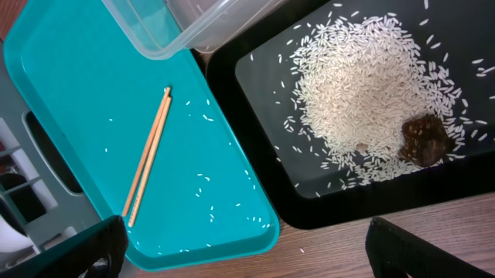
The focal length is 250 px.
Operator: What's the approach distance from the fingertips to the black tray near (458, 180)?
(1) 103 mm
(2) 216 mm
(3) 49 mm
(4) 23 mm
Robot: (1) 103 mm
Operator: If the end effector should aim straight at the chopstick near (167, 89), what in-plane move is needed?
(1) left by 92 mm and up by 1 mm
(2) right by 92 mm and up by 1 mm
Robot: (1) left by 92 mm and up by 1 mm
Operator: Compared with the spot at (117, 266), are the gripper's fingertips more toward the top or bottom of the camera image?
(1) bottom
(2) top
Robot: (2) top
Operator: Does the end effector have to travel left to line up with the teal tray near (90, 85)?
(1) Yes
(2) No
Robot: (1) Yes
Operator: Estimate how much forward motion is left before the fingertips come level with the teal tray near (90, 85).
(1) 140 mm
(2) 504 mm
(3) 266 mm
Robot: (3) 266 mm
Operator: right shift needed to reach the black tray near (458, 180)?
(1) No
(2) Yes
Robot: (2) Yes
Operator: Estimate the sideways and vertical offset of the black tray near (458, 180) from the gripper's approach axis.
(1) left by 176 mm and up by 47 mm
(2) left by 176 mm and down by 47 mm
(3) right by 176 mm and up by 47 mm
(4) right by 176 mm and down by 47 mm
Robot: (4) right by 176 mm and down by 47 mm
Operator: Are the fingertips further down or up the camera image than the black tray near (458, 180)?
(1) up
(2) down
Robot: (2) down
